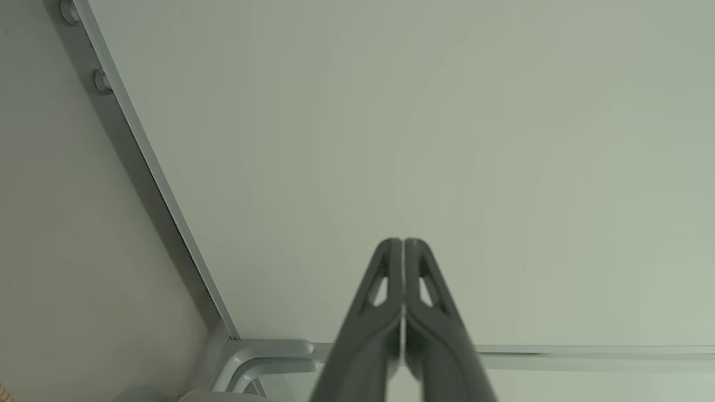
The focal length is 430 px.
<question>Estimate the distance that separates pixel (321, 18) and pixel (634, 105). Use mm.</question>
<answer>approx. 411 mm</answer>
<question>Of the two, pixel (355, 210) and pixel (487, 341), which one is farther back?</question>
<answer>pixel (487, 341)</answer>
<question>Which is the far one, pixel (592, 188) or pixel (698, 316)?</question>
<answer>pixel (698, 316)</answer>
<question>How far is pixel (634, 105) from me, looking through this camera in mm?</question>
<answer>approx. 517 mm</answer>
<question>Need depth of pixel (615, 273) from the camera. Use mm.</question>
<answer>approx. 663 mm</answer>
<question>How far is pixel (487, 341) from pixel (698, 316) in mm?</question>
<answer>approx. 379 mm</answer>
